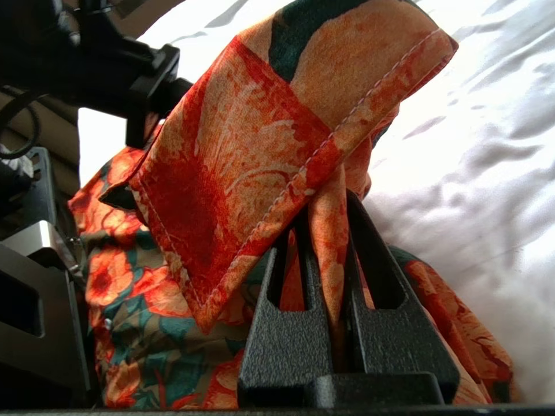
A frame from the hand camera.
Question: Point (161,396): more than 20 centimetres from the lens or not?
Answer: Yes.

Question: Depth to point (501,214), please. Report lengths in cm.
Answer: 27.3

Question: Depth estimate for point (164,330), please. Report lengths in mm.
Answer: 354

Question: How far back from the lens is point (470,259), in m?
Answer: 0.269

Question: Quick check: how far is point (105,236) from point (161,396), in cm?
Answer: 23.0

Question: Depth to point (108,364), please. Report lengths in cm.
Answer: 39.8

